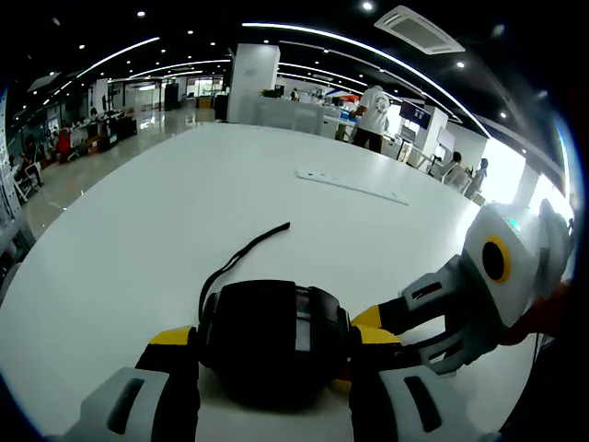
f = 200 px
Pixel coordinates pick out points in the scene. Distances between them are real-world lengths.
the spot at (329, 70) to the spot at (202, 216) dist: 23 feet
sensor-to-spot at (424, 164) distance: 12 feet
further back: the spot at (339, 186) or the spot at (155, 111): The spot at (155, 111)
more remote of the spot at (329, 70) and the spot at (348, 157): The spot at (329, 70)
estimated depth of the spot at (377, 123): 8 feet
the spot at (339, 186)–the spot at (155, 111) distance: 21 feet
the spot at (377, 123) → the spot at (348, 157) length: 8 feet
